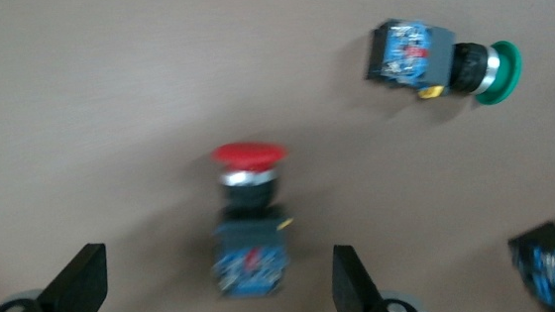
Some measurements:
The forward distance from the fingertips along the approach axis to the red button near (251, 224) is 4.0 cm.
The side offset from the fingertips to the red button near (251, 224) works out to 1.4 cm right.
